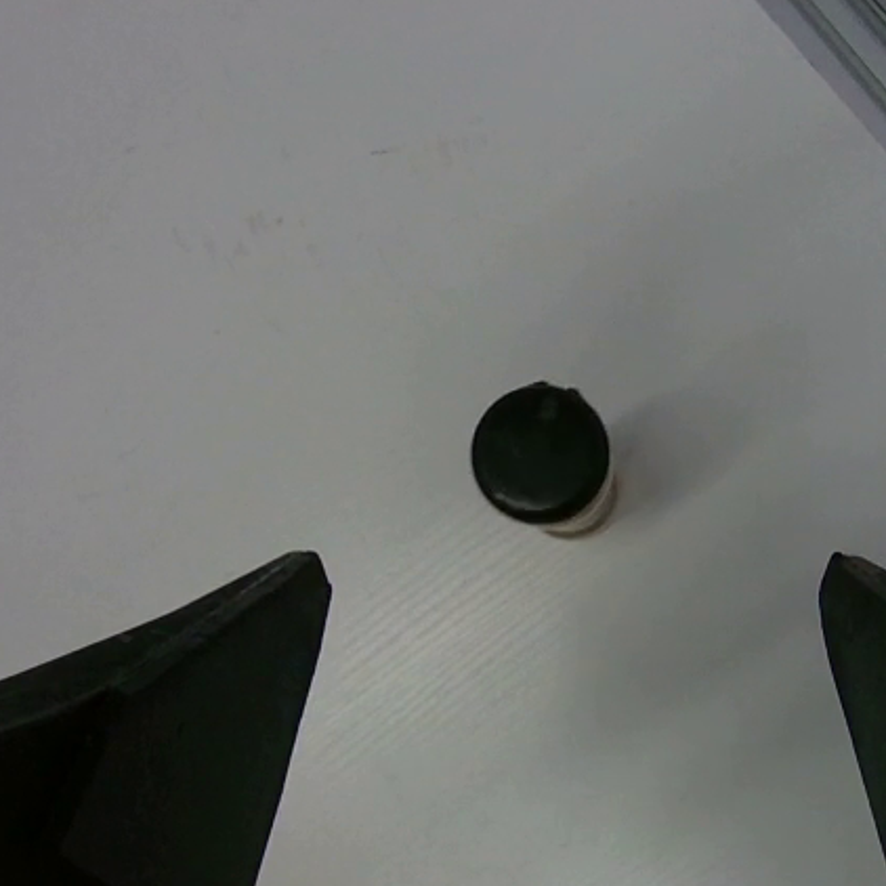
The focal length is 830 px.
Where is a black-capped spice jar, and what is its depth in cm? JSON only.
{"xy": [544, 458], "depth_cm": 23.9}
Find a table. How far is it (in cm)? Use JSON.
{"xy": [219, 164], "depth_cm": 38.1}
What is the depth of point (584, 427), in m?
0.239
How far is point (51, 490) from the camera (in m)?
0.360
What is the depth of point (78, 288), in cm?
37.6
